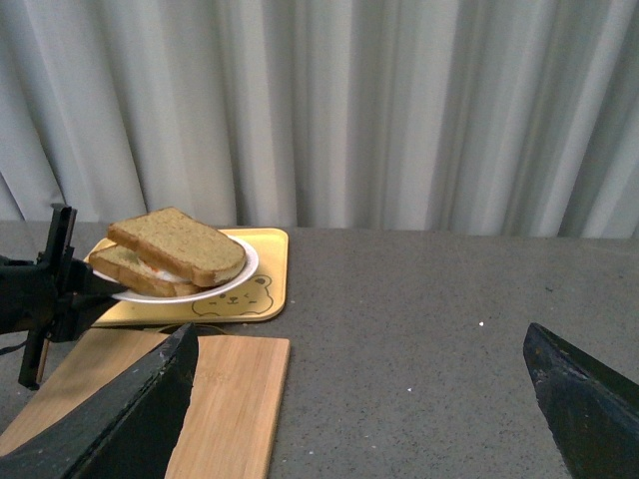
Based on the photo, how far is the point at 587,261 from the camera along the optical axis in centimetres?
63.1

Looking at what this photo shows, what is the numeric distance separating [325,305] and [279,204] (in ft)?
0.815

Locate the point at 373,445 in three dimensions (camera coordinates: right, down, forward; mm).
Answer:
(49, 184, 361)

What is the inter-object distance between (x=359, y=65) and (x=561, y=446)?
0.602 meters

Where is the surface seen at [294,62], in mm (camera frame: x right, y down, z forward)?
(-41, -286, 623)

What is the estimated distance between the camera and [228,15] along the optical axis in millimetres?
577

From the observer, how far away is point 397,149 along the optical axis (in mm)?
677

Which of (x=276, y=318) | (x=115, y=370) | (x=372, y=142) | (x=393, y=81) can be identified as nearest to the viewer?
(x=115, y=370)

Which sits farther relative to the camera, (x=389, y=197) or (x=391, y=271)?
(x=389, y=197)

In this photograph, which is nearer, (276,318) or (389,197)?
(276,318)

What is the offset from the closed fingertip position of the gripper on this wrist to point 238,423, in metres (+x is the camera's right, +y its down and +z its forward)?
(-0.081, 0.139, 0.255)

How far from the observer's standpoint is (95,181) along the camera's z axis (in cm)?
68.2

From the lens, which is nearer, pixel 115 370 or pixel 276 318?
pixel 115 370

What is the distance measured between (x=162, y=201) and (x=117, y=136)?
13.2 centimetres

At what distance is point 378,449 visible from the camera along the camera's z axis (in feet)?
1.174

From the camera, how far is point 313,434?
1.216ft

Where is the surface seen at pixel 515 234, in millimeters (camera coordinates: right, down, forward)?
(365, -19, 739)

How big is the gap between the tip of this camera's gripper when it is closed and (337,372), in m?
0.354

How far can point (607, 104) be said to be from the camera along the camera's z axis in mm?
606

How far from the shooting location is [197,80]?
1.976 ft

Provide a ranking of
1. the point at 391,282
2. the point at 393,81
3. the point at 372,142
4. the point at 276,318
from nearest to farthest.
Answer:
the point at 276,318
the point at 391,282
the point at 393,81
the point at 372,142

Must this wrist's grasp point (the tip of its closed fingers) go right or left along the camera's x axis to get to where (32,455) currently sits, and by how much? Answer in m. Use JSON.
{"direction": "left", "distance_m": 0.051}

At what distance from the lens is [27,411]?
375mm

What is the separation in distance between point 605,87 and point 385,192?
1.180ft

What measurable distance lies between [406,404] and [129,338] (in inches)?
12.57

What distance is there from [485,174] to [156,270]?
0.540 meters

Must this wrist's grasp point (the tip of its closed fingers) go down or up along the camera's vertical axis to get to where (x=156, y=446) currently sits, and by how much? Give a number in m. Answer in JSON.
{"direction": "down", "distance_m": 0.019}
